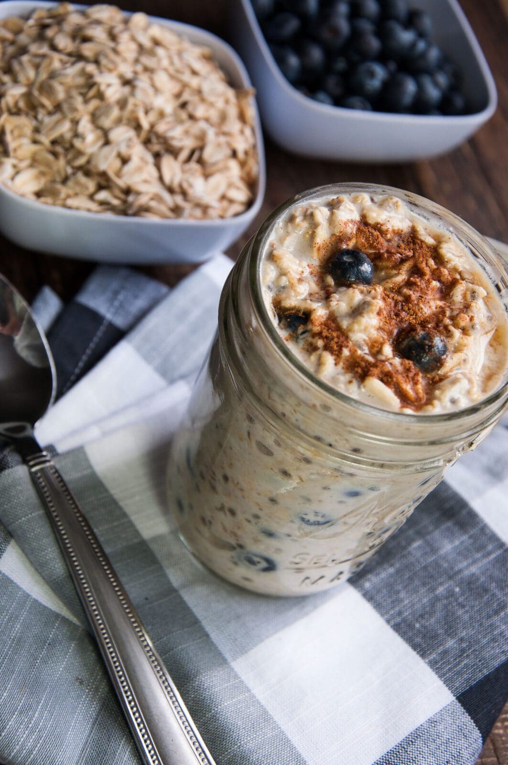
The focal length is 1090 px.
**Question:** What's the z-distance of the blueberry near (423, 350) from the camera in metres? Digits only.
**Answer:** 0.275

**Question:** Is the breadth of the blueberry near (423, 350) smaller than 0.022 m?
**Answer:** Yes.

